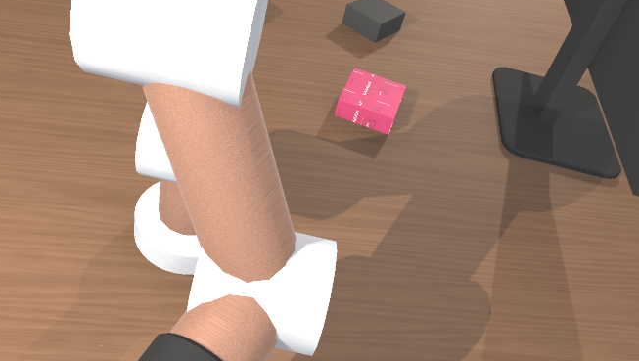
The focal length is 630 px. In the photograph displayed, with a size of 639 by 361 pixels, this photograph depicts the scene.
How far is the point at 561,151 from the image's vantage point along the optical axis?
0.879 m

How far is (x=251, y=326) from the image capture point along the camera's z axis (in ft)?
1.322

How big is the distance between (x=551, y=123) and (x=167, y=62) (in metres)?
0.725

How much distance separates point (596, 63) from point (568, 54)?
0.144 feet

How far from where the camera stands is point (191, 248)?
587 mm

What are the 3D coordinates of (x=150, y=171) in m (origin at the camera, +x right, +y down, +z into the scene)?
(-0.145, -0.008, 0.537)

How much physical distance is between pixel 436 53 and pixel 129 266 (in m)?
0.634

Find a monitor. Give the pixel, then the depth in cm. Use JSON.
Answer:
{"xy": [628, 57], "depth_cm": 75.1}

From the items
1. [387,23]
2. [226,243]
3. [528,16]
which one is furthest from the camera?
[528,16]

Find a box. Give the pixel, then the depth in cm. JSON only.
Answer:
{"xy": [370, 101], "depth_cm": 83.5}

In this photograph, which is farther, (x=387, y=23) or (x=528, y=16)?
(x=528, y=16)

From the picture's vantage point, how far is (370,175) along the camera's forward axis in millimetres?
771

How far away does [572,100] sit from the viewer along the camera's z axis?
0.987 metres

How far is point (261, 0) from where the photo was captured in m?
0.341

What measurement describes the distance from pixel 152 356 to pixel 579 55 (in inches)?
27.45

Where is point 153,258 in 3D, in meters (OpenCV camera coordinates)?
(-0.159, 0.075, 0.599)

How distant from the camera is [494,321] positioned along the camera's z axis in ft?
2.128

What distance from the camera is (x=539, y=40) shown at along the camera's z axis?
44.76 inches
